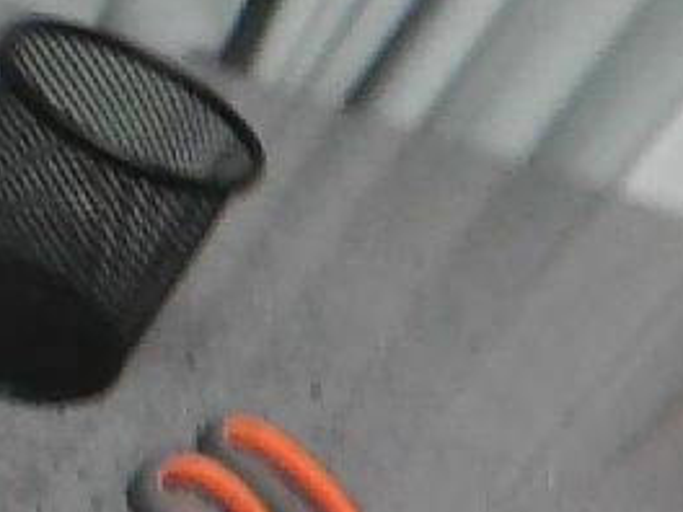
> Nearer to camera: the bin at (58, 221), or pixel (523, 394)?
the bin at (58, 221)
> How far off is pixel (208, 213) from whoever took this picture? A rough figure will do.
~386mm
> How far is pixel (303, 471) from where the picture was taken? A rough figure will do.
~432mm
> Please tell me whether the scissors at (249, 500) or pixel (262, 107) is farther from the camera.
pixel (262, 107)
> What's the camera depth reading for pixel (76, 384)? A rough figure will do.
~406mm
